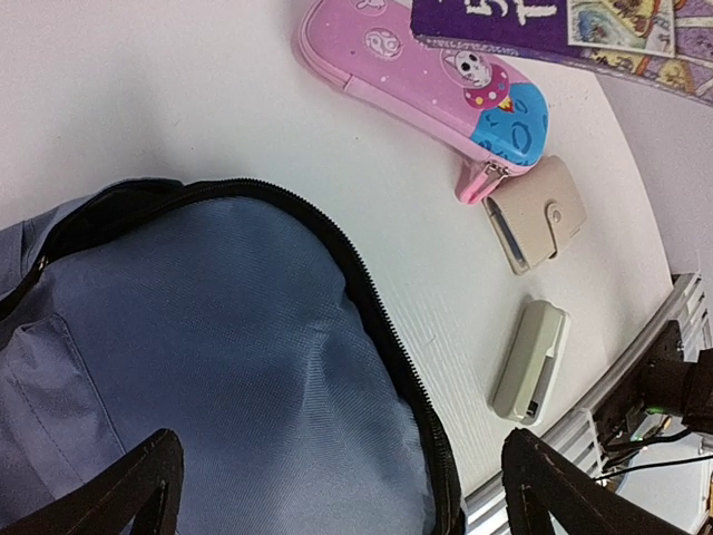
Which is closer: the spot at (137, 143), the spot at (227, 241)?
spot at (227, 241)
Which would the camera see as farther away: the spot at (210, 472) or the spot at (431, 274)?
spot at (431, 274)
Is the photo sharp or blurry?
It is reasonably clear overall, though a little soft and grainy.
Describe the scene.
A dark blue fabric item with a black zipper fills much of the left and centre of a white surface. To its right are a pink and blue zippered case with cartoon designs, a small beige snap-closed wallet or holder, and a small off-white object. A purple printed item juts in at the top right, and dark gripper tips show at the bottom.
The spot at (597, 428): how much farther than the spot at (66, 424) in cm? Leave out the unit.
14.6
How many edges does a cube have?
A cube has 12 edges.
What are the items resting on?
They are on a plain, smooth white surface, like a tabletop.
